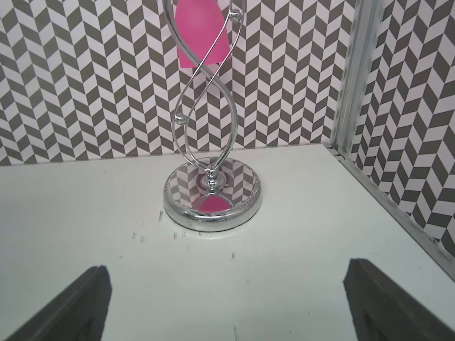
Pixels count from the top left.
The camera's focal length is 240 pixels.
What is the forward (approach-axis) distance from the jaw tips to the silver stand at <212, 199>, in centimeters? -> About 19.8 centimeters.
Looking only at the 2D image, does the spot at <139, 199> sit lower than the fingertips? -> No.
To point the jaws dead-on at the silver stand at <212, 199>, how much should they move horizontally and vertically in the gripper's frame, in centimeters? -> 0.3 centimeters right, 13.1 centimeters down.
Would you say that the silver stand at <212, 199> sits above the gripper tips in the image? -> Yes.
